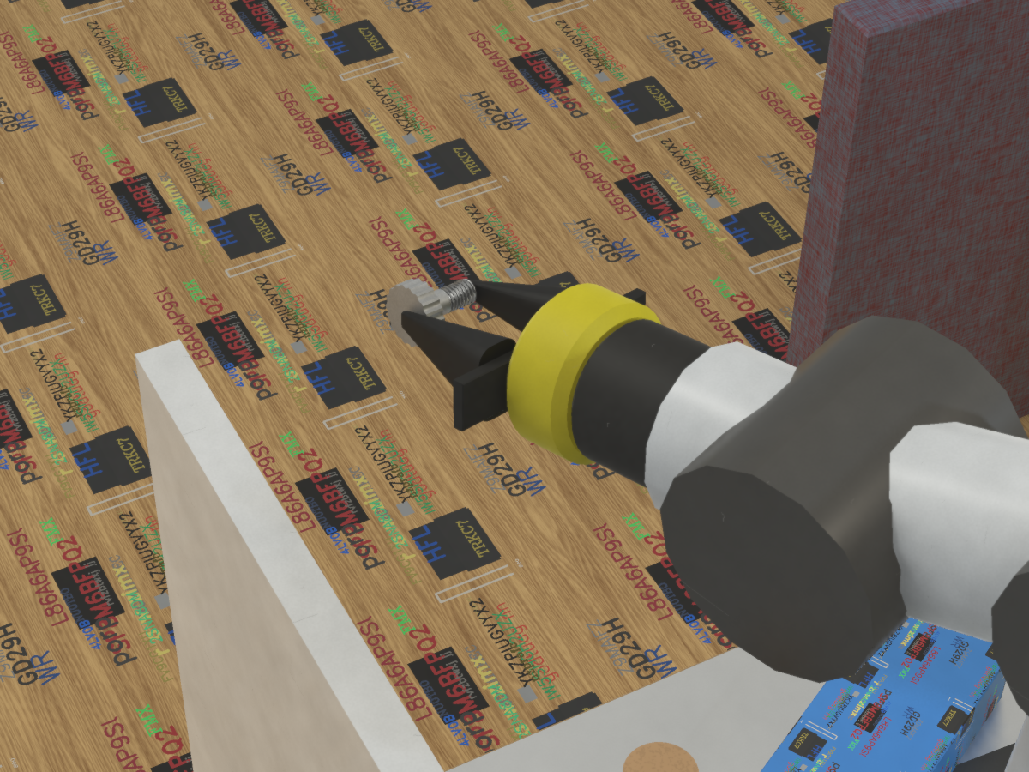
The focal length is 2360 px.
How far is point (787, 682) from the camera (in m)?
1.329
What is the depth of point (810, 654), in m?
0.884
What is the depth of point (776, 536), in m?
0.858
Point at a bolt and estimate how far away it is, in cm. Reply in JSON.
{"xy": [426, 301], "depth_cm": 101.8}
